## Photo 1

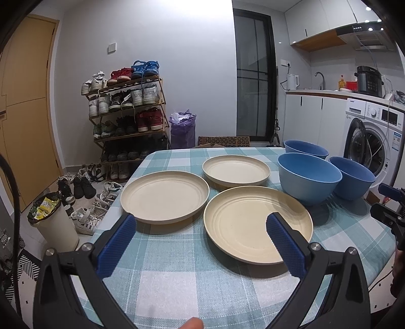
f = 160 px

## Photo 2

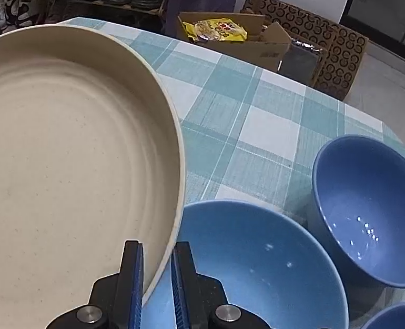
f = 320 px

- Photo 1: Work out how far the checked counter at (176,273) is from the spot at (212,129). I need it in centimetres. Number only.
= 135
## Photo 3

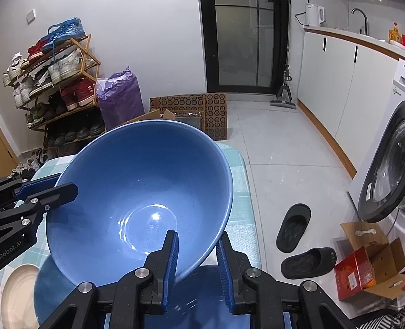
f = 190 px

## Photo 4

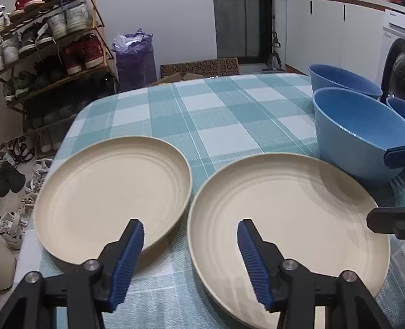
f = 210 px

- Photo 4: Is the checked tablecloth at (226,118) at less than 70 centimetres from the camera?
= Yes.
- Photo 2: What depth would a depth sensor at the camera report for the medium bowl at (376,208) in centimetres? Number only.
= 34
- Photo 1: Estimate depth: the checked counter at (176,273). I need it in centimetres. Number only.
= 18
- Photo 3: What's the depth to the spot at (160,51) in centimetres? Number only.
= 98
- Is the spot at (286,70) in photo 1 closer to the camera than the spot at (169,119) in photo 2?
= No.
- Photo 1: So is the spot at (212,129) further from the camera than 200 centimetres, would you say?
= No.
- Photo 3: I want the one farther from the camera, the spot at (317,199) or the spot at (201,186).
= spot at (317,199)
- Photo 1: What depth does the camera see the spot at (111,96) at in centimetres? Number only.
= 105
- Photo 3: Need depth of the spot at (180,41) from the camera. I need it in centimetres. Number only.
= 95
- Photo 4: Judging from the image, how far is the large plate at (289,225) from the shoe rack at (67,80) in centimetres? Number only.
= 114
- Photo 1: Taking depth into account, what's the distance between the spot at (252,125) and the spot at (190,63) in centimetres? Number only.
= 129
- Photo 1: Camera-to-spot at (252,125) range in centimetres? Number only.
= 209
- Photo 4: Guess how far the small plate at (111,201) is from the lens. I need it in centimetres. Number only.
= 23
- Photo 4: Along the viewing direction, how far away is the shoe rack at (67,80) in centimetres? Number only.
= 87
